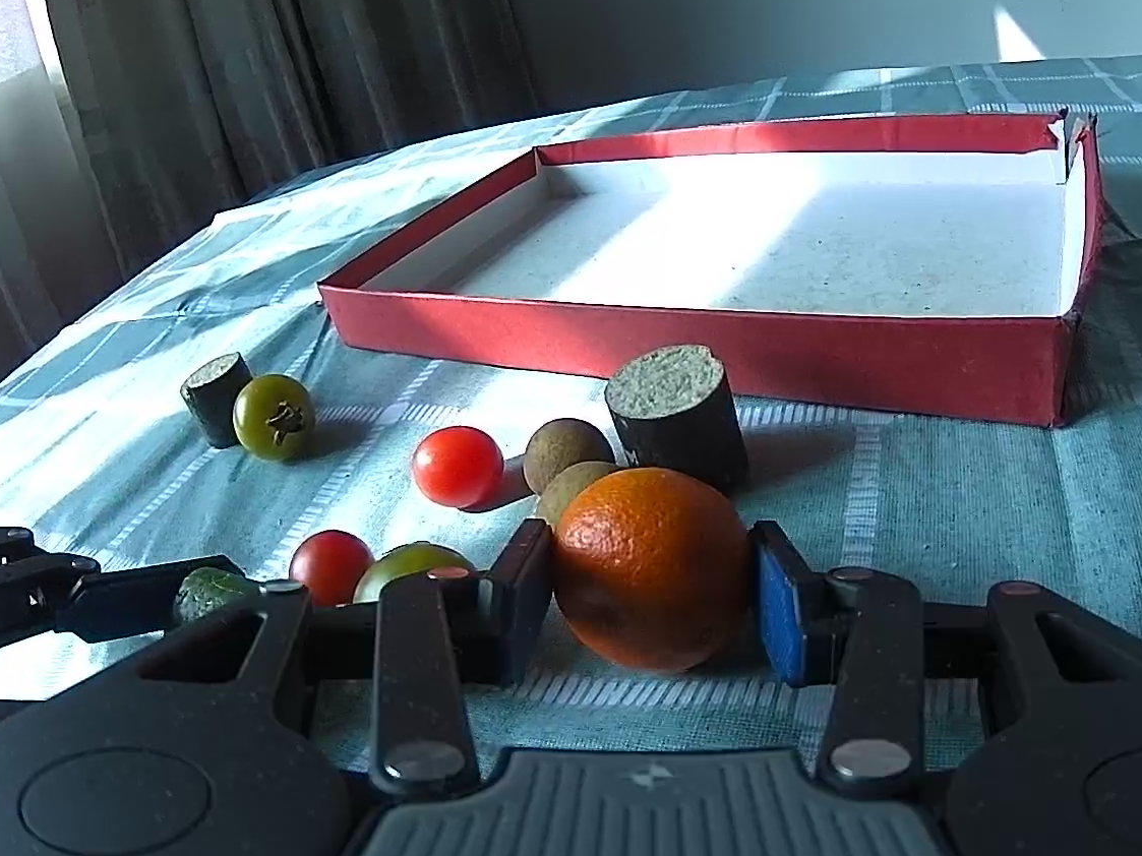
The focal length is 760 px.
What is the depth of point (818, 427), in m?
0.223
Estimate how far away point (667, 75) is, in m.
1.256
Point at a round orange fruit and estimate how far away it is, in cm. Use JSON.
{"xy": [650, 568], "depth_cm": 12.1}
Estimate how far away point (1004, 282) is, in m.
0.262
